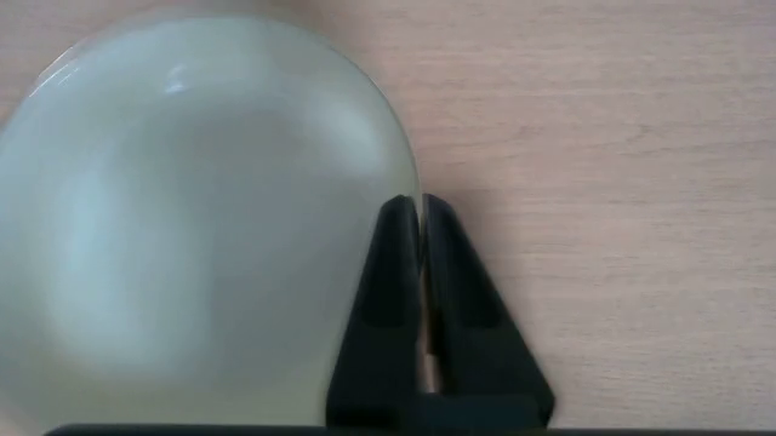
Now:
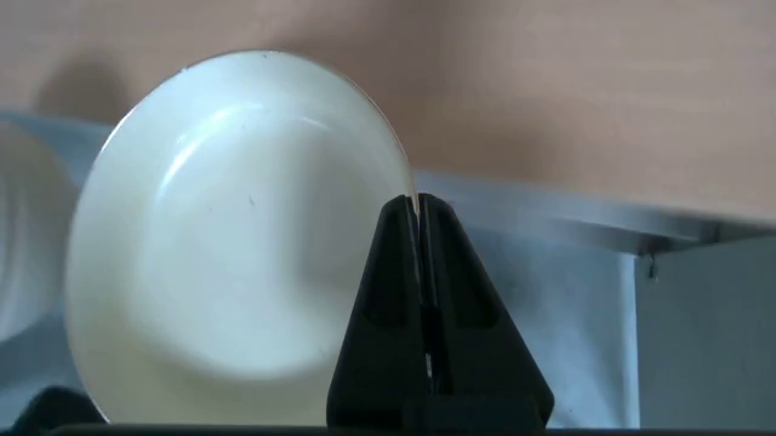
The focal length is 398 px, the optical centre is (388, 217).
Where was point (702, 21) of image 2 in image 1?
[631, 237]
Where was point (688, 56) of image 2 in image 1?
[628, 285]
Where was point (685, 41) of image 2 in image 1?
[621, 265]
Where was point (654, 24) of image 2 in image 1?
[579, 242]
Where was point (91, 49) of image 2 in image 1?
out of view
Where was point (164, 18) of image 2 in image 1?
out of view
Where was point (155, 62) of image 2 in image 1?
out of view
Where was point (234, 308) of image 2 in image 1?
out of view
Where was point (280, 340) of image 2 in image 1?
out of view
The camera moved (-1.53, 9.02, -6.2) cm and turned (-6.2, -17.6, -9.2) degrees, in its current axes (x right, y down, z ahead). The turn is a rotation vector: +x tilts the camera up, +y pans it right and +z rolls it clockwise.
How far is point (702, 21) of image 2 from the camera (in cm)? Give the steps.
Match in image 1: (631, 237)
Lens distortion: small
With the camera's turn undone = (631, 237) rotated by (6.2, 17.6, 9.2) degrees = (837, 255)
Disparity in y = 255 - 21 = 234 px
Pixels from centre = 255 - 217 = 38 px
Depth = (focal length * move down - pixels from centre * move ahead) / disparity = (398 * 9.02 - 38 * (-6.2)) / 234 = (3589.96 - (-235.6)) / 234 = 3825.56 / 234 = 16.3 cm
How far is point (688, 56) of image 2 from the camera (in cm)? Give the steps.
Match in image 1: (628, 285)
Lens distortion: small
With the camera's turn undone = (628, 285) rotated by (6.2, 17.6, 9.2) degrees = (815, 313)
Disparity in y = 313 - 56 = 257 px
Pixels from centre = 313 - 217 = 96 px
Depth = (focal length * move down - pixels from centre * move ahead) / disparity = (398 * 9.02 - 96 * (-6.2)) / 257 = (3589.96 - (-595.2)) / 257 = 4185.16 / 257 = 16.3 cm
